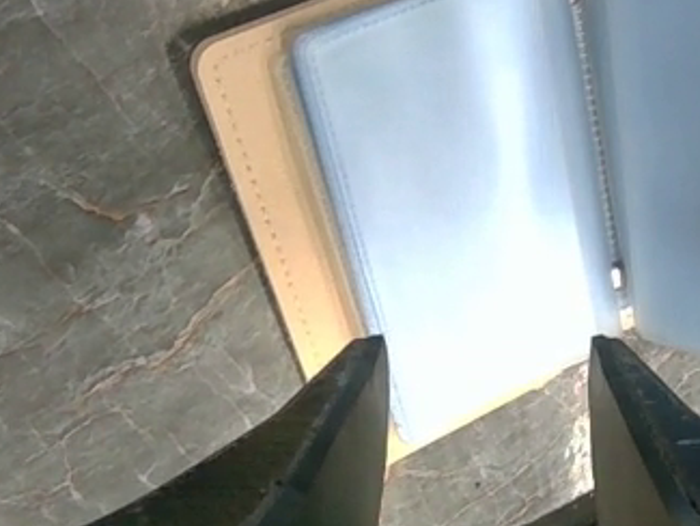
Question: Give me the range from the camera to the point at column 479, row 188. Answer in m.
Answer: ~0.192 meters

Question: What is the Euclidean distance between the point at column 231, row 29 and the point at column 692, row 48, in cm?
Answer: ~8.4 centimeters

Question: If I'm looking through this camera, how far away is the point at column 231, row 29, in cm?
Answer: ~17.1 centimeters

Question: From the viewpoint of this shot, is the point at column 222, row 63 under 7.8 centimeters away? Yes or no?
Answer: no

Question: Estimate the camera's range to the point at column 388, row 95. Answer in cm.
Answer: ~17.4 centimeters

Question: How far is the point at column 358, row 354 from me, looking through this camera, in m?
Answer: ~0.136 meters

